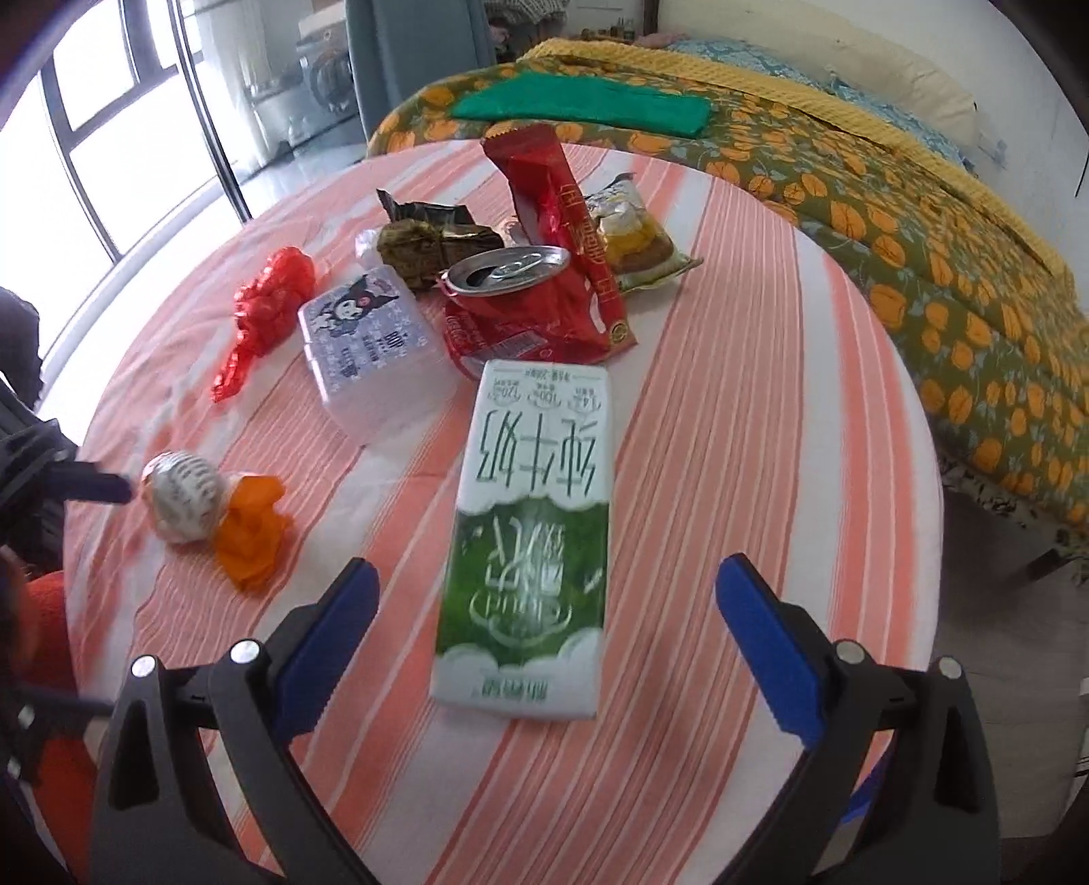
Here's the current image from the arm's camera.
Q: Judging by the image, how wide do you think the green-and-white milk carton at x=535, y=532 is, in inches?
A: Looks like 1.8 inches.
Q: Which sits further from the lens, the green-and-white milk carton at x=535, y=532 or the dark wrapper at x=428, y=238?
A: The dark wrapper is more distant.
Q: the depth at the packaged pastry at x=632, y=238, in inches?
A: Its depth is about 7.9 inches.
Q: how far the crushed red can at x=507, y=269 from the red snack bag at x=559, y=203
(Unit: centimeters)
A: Just about 3.9 centimeters.
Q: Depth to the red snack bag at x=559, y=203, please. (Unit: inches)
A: 6.4 inches from the camera.
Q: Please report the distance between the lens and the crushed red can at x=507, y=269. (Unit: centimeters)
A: 16.5 centimeters from the camera.
